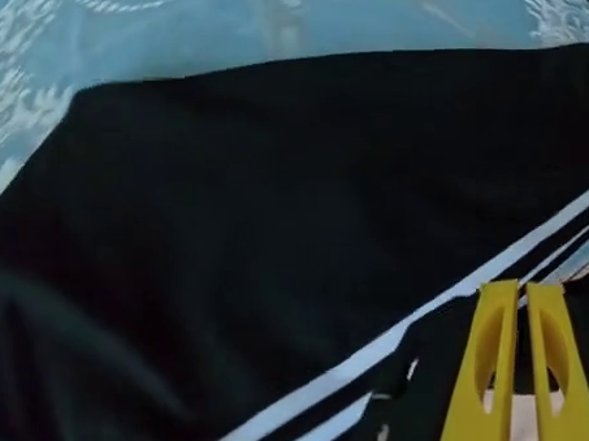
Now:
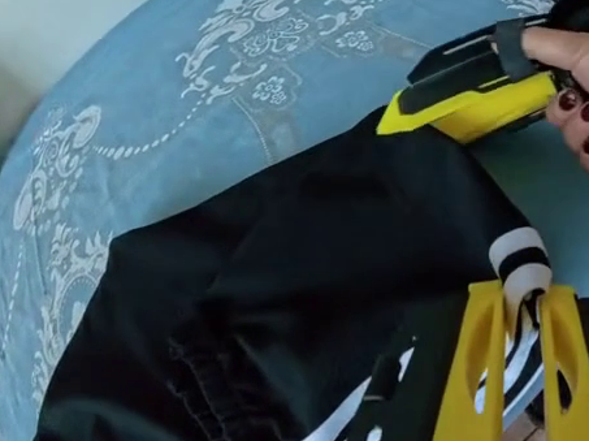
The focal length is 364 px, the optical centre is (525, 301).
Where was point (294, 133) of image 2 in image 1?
[301, 38]
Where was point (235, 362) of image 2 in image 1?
[203, 250]
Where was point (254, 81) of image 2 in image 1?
out of view
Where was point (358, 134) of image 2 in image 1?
[380, 60]
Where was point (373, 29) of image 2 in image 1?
out of view
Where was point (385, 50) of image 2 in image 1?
out of view
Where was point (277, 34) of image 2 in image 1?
out of view
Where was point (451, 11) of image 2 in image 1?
out of view
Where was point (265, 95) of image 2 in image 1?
out of view
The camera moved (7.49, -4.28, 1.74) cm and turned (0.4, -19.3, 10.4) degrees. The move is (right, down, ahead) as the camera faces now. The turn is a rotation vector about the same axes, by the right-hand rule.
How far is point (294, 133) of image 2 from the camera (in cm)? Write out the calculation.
Same point in image 1: (301, 38)
Lens distortion: too large to triangulate
Depth by eye ≈ 29.5 cm
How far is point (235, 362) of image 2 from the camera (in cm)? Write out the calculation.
Same point in image 1: (203, 250)
Lens distortion: too large to triangulate
Depth by eye ≈ 21.1 cm
